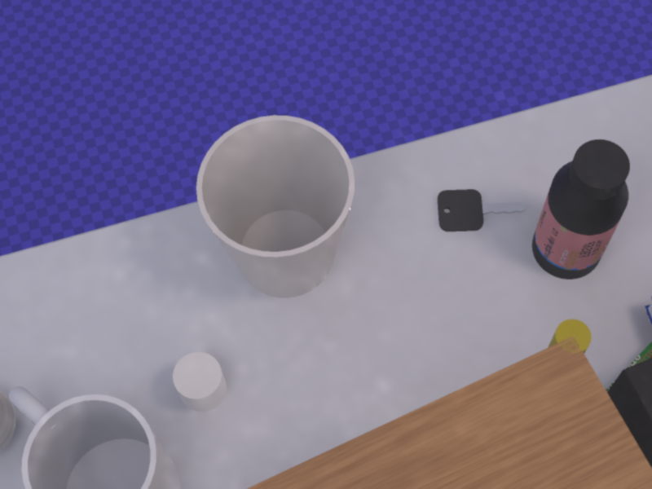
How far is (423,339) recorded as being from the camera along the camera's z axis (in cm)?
68.3

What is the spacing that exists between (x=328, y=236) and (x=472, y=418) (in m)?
0.19

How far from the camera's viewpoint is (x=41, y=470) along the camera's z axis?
0.60m

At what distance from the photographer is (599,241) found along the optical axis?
0.65 m

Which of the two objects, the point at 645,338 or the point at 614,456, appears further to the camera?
the point at 645,338

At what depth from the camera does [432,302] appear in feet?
2.27

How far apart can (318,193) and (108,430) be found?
0.18 m

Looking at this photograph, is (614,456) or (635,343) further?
(635,343)

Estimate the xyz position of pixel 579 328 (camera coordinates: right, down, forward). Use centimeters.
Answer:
(10.1, 3.3, 45.3)

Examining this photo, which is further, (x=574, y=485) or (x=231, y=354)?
(x=231, y=354)

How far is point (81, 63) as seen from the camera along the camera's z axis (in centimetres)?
151.0

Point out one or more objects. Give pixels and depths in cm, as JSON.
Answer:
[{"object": "mug", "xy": [91, 446], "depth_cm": 65.3}, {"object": "cap", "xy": [200, 381], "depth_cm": 64.7}]

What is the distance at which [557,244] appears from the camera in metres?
0.66

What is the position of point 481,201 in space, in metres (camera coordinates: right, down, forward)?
(0.098, -0.027, 0.716)

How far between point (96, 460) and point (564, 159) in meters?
0.34

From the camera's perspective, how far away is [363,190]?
2.376 feet

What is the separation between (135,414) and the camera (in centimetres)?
58.1

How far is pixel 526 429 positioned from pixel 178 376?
266 mm
